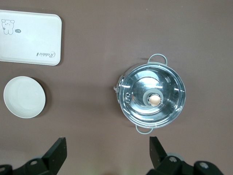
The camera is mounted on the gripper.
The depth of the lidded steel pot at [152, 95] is 46.0 cm.
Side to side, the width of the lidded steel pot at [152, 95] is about 24.1 cm.
